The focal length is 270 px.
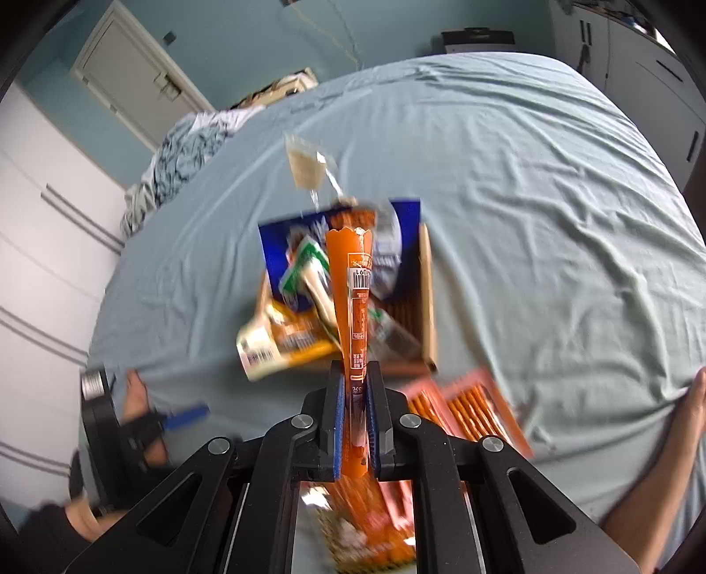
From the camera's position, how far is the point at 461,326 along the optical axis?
0.824 feet

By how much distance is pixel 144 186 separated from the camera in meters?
0.925

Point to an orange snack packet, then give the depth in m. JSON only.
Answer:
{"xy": [353, 287], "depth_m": 0.099}

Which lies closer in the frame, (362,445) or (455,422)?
(362,445)

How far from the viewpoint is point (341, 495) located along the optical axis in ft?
0.667

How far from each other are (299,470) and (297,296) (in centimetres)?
20.0

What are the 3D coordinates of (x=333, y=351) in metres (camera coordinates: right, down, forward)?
(-0.019, 0.047, 0.243)

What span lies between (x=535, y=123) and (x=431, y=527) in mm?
603

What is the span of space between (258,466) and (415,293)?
0.648ft

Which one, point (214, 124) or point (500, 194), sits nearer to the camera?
point (500, 194)

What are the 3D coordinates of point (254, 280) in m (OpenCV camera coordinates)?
(-0.149, -0.029, 0.393)

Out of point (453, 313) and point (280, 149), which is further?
point (280, 149)

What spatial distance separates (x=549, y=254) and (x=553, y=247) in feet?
0.040

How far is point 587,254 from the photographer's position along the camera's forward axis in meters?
0.214

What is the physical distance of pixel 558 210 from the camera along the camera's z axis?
259mm

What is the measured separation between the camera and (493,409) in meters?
0.205

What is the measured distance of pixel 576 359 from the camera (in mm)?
179

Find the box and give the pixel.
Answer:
(426, 287)

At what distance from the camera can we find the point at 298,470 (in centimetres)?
6.5
